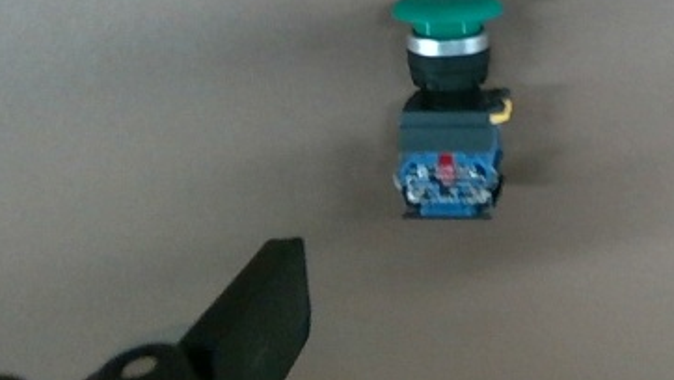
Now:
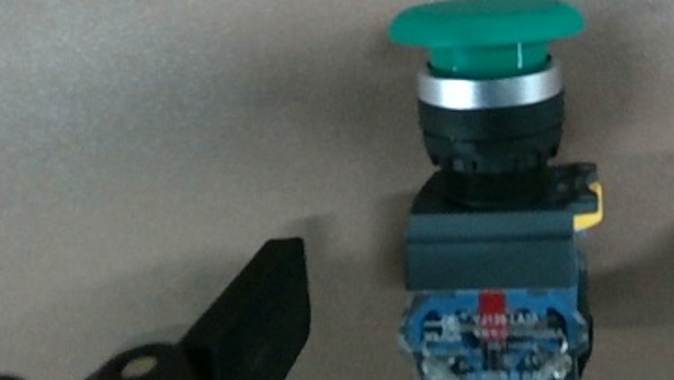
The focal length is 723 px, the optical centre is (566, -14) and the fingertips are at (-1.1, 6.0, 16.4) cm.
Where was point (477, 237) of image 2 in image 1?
[438, 125]
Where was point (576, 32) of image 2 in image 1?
[497, 14]
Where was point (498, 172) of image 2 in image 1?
[450, 90]
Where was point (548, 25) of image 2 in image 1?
[481, 10]
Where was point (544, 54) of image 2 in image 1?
[479, 27]
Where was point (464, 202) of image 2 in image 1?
[432, 105]
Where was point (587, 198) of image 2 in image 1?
[500, 106]
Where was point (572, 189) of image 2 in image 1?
[492, 101]
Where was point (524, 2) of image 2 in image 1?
out of view
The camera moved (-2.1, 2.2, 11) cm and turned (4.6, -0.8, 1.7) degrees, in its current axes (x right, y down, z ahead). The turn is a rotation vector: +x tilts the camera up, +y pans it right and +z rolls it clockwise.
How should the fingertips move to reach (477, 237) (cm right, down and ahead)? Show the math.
Same point in image 1: (438, 125)
Lens distortion: small
Corrected for the turn = (438, 125) rotated by (-4.6, 0.8, -1.7) degrees = (451, 190)
Disparity in y = 190 - 237 = -47 px
Pixels from centre = 190 - (-14) = 204 px
Depth = (focal length · move down - pixels from centre · move ahead) / disparity = (723 · 2.2 - 204 · 11) / (-47) = (1590.6 - 2244) / (-47) = -653.4 / (-47) = 13.9 cm
Right of the camera = (x - centre x) · depth / focal length = (477 - 566) · 13.9 / 723 = -1.7 cm
Down from the camera = (y - centre y) · depth / focal length = (237 - (-14)) · 13.9 / 723 = 4.8 cm
From the fingertips = (right, down, depth) - fingertips = (-1.7, 4.8, 13.9) - (-1.1, 6.0, 16.4) = (-0.6, -1.2, -2.5) cm
Is that point where the fingertips would close? maybe
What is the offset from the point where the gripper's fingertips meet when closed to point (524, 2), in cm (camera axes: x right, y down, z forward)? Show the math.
Same point in image 1: out of view, so can't triangulate
Depth by eye ≈ 15.6 cm
Right of the camera = (x - centre x) · depth / focal length = (524 - 566) · 15.6 / 723 = -0.9 cm
Down from the camera = (y - centre y) · depth / focal length = (2 - (-14)) · 15.6 / 723 = 0.3 cm
From the fingertips = (right, down, depth) - fingertips = (-0.9, 0.3, 15.6) - (-1.1, 6.0, 16.4) = (0.2, -5.7, -0.8) cm
Is that point where the fingertips would close? no
